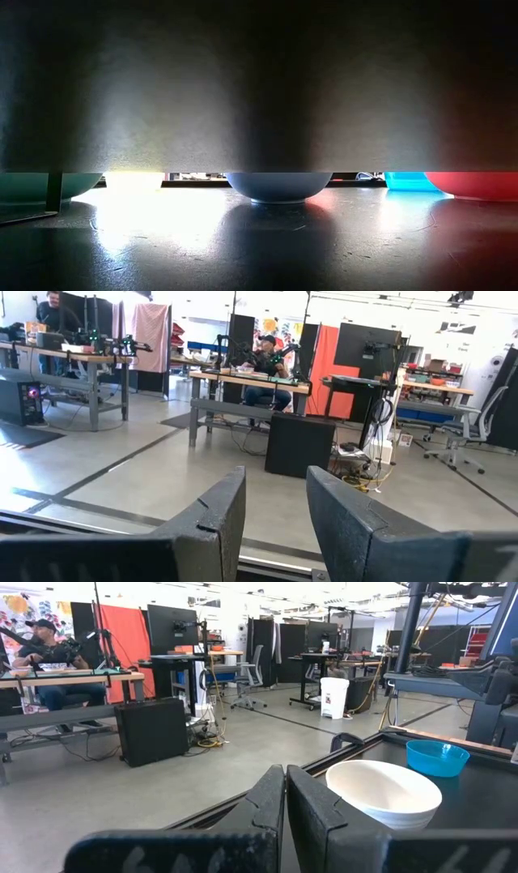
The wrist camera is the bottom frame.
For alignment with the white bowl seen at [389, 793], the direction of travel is right.
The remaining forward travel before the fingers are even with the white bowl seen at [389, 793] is 9.9 inches.
